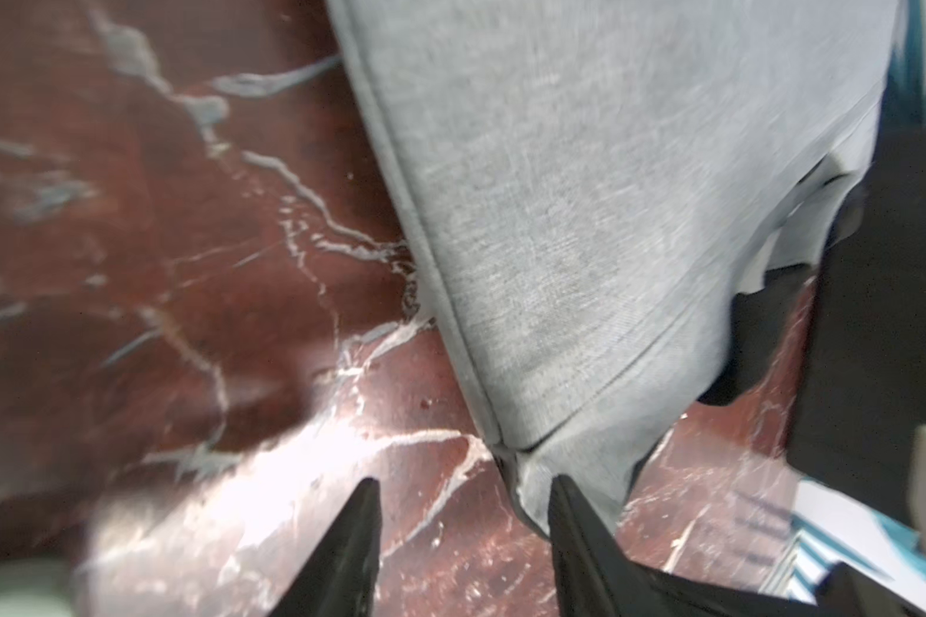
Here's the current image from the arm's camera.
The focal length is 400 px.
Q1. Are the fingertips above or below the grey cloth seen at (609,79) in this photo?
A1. below

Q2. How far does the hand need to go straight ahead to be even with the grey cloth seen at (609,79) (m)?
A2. 0.044

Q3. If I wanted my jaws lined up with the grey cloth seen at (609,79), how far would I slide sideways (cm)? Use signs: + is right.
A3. +3.6

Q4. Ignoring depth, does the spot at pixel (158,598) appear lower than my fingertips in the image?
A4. yes

